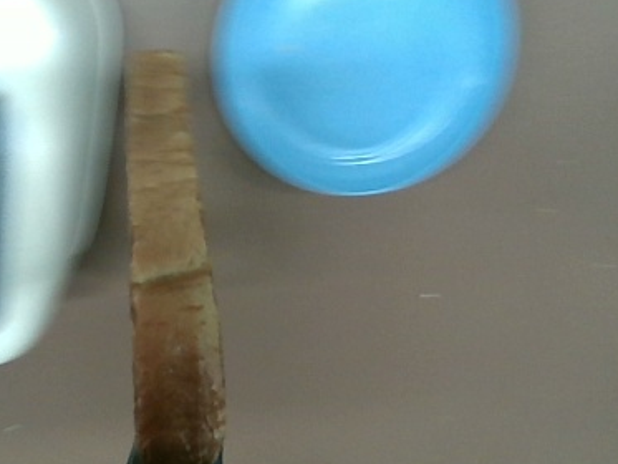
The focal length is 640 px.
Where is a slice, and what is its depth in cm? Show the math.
Location: (173, 302)
Endpoints: (132, 267), (211, 264)
Apparent span = √((211 - 132)² + (267 - 264)²) = 79 px
Actual span ≈ 1.6 cm
Depth = focal length × actual span / apparent span = 640 × 1.6 / 79 = 13.0 cm
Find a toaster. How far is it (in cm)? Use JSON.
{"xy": [47, 118], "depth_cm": 31.2}
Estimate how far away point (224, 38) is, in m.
0.436
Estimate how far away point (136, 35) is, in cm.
45.0
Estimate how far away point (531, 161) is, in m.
0.498
